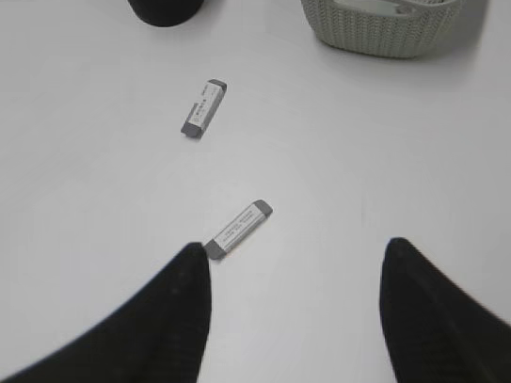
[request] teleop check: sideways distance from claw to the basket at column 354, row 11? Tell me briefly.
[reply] 2.0 inches to the right.
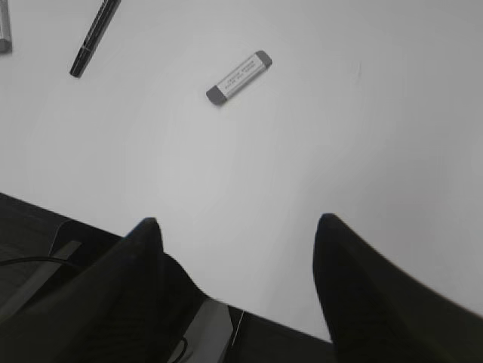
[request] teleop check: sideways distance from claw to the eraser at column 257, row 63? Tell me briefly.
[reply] 0.8 inches to the right.
